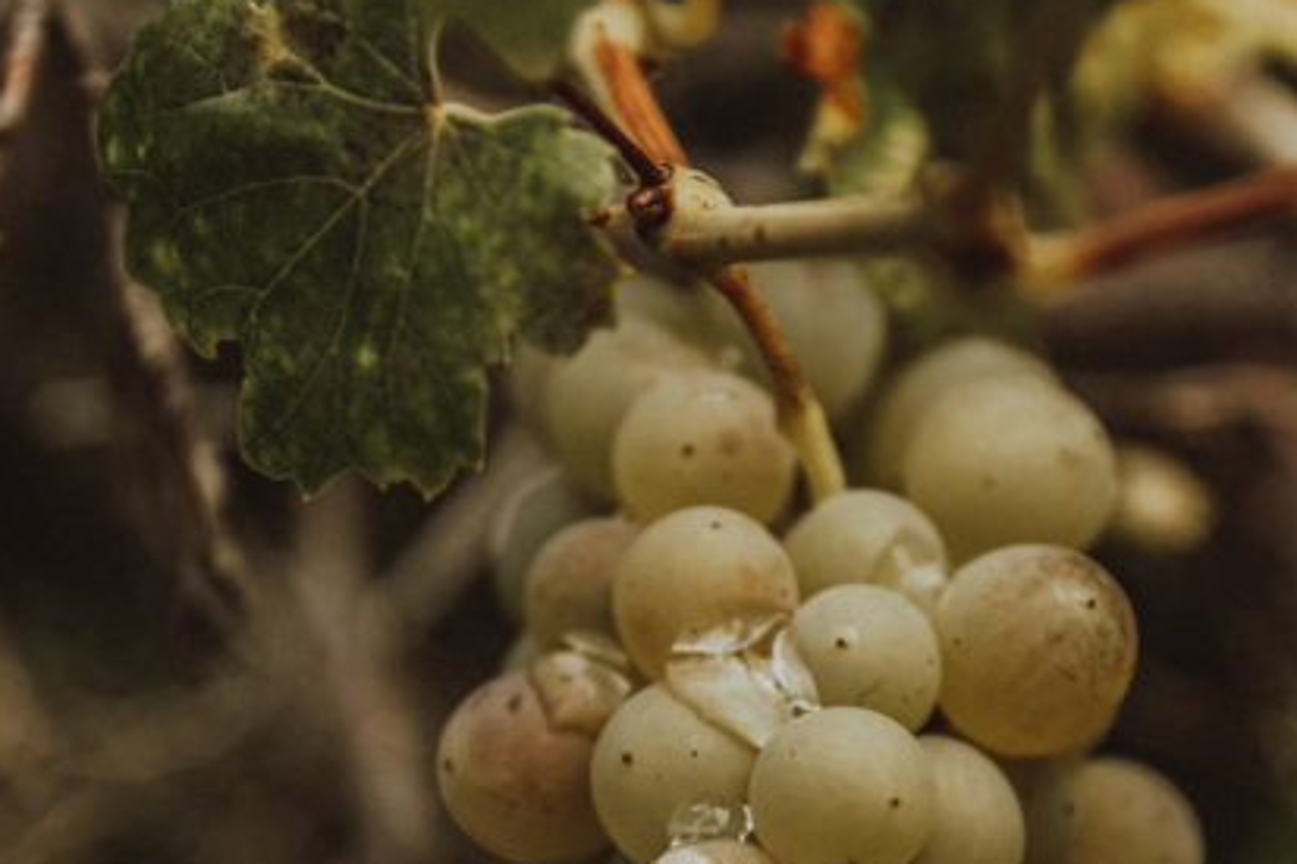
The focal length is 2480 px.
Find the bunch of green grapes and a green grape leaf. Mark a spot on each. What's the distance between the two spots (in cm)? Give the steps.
Bunch of green grapes: pixel (827, 724), depth ≈ 17.6 cm
Green grape leaf: pixel (350, 221), depth ≈ 18.4 cm
Offset in the image plane ≈ 5.2 cm
Depth offset = 18.4 - 17.6 = 0.8 cm
Total distance = √(offset in the image plane² + depth offset²) = √(5.2² + 0.8²) = 5.3 cm
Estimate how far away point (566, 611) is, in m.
0.198
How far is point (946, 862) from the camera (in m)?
0.182
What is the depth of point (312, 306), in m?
0.185
